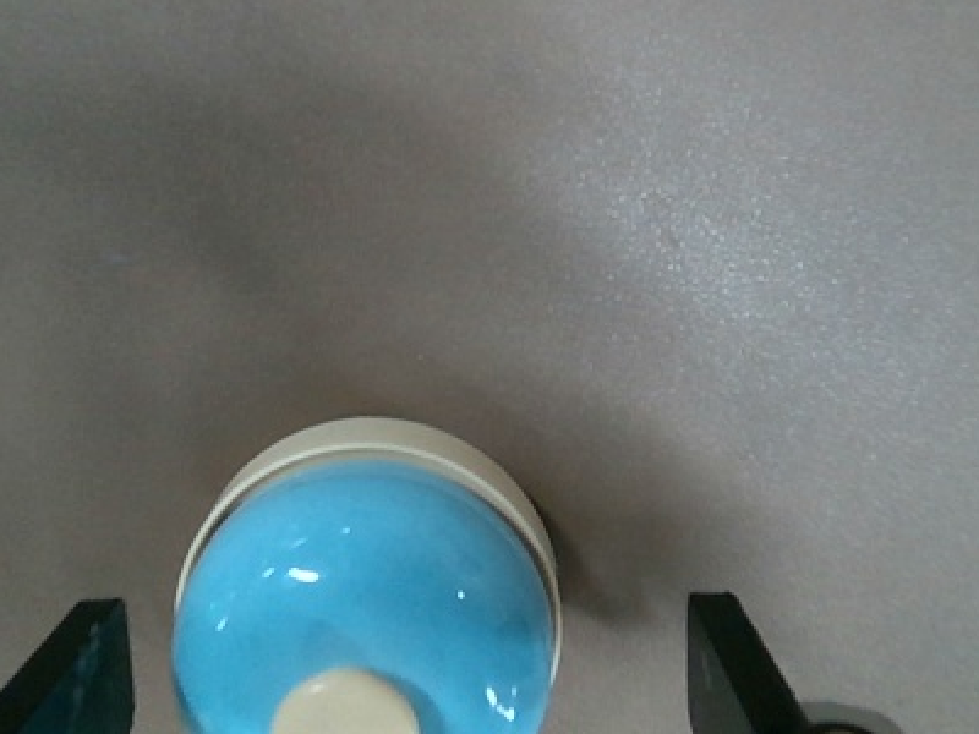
How far are the pincers' tips from the blue bell @ (368, 656)? Use centimeters. Round it.
Answer: About 4cm
